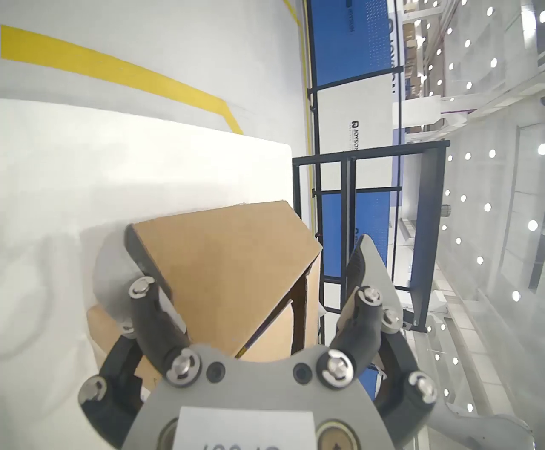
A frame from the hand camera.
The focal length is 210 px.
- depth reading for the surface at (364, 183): 2.7 meters.
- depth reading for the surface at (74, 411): 0.2 meters.
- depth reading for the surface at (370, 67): 2.3 meters.
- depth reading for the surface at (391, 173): 2.5 meters.
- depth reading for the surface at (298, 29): 2.3 meters.
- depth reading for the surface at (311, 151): 2.8 meters.
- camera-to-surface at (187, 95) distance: 1.1 meters.
